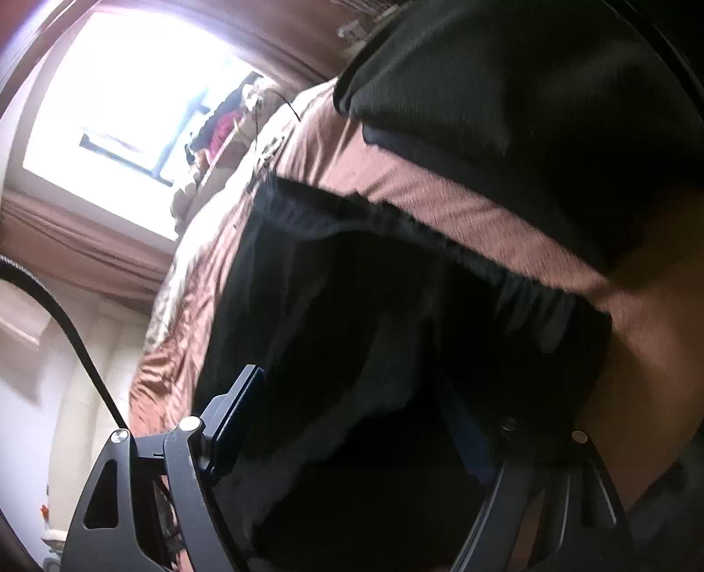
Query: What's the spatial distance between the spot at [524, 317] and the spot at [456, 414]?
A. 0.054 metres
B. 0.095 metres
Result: A
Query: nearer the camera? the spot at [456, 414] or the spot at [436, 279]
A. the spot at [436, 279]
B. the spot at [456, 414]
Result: B
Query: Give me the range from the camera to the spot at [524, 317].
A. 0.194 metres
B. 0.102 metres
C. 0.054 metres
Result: B
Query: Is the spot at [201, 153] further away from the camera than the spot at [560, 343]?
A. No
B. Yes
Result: B
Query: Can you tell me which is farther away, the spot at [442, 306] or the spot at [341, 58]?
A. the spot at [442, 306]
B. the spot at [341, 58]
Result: B
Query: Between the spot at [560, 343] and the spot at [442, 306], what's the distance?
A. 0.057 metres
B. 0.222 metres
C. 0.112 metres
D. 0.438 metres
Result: A
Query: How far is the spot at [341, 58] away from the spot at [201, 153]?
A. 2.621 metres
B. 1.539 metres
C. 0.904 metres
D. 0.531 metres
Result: C
